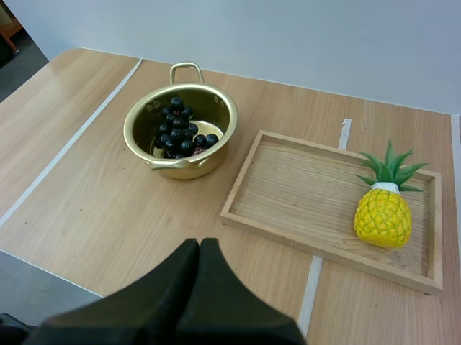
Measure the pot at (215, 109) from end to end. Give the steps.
True size ≈ 15.9 cm
Edge pixels: (149, 93), (221, 162)
Apparent size = √((221 - 149)² + (162 - 93)²) = 100 px
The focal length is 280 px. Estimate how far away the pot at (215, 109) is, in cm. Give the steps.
Depth = focal length × true size / apparent size = 280 × 15.9 / 100 = 44.5 cm
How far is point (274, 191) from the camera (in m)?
0.39
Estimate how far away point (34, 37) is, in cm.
68.0
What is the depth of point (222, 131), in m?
0.45
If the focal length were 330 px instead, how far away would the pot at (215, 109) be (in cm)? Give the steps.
Depth = focal length × true size / apparent size = 330 × 15.9 / 100 = 52.5 cm
